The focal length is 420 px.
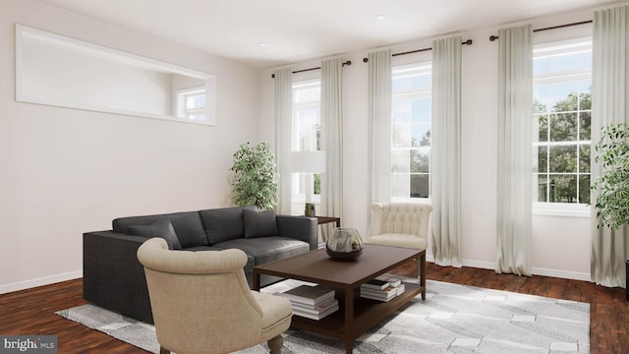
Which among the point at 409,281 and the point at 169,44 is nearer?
the point at 409,281

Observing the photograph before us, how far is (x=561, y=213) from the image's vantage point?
4.70 m

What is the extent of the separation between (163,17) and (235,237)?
258 centimetres

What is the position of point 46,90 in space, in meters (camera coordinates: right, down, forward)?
(-3.76, -1.21, 5.94)

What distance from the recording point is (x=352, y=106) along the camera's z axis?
20.1 ft

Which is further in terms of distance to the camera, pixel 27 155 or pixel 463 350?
pixel 27 155

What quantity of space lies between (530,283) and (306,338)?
2.78 m

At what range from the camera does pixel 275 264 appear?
3152 millimetres

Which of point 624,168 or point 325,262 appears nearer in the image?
point 325,262

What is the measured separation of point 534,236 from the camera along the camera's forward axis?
4844 millimetres

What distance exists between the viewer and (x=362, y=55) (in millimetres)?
6055

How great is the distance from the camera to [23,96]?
13.8 ft

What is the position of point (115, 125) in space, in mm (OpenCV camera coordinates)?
(-2358, -611, 5016)

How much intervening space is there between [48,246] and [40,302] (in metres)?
0.85

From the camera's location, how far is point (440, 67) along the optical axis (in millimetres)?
5324

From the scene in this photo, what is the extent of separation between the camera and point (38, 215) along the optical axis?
4336mm

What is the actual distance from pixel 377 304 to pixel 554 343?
1.19 meters

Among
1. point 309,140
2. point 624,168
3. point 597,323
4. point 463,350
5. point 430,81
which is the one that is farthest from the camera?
point 309,140

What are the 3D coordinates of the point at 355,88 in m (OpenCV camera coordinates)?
(0.59, -1.27, 6.10)

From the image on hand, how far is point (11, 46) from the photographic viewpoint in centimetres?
414

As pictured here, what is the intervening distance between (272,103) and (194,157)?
5.53 ft

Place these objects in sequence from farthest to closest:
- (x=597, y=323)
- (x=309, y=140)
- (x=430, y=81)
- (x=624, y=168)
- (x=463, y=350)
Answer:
1. (x=309, y=140)
2. (x=430, y=81)
3. (x=624, y=168)
4. (x=597, y=323)
5. (x=463, y=350)

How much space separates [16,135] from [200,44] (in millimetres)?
2516
